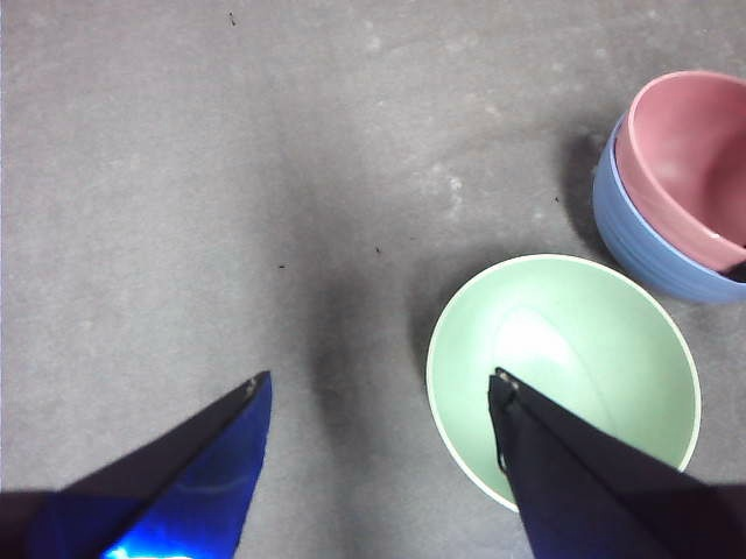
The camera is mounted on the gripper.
Tell me which way, left or right, the TCP should go for the green bowl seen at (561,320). The green bowl? right.
Along the gripper's forward direction, how far do the fingertips have left to the green bowl? No need to be exact. About 208 mm along the axis.
